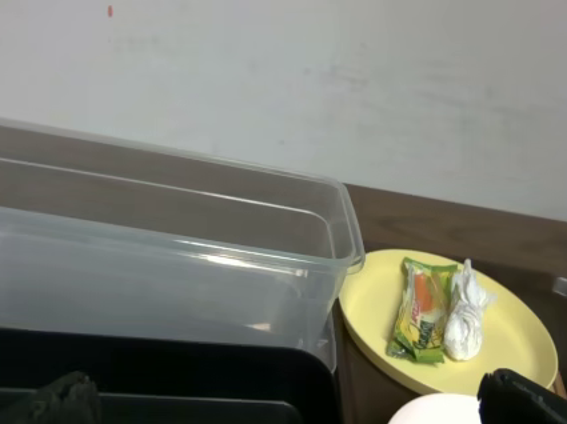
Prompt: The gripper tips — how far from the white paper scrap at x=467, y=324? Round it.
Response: 0.30 m

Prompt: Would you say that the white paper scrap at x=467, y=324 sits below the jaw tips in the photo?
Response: no

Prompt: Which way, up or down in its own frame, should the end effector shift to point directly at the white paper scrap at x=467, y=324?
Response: down

